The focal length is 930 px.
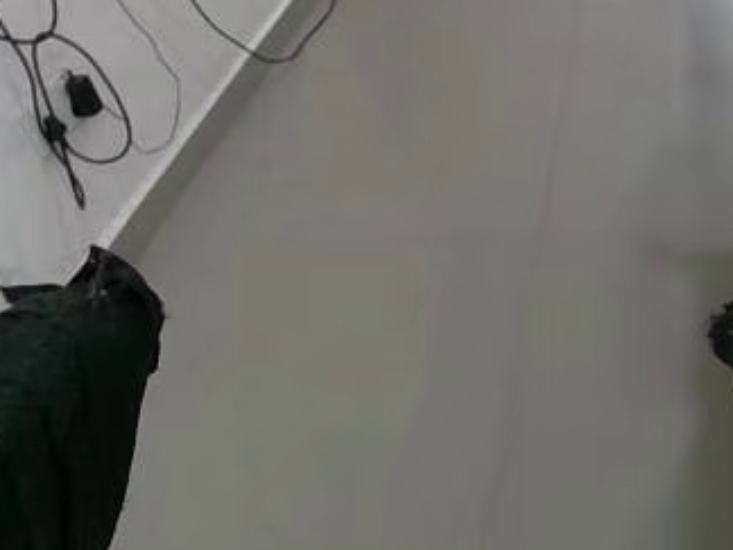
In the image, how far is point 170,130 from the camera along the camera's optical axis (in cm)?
167.8

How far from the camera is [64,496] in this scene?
0.078m

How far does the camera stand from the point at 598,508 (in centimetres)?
97.2

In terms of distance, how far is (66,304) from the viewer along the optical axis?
0.292 feet

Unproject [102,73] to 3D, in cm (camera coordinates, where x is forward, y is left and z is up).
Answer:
(149.8, 42.8, 32.7)

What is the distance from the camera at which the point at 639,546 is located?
0.934 meters

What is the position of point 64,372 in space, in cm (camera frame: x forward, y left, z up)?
(7.9, 2.5, -0.8)

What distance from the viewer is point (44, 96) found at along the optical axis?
1.371 m

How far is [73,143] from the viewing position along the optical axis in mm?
1441

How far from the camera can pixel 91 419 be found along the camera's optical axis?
0.082 meters

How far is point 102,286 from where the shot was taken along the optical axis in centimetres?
9.9

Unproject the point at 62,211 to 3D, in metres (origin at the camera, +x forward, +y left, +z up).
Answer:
(1.422, 0.464, 0.097)
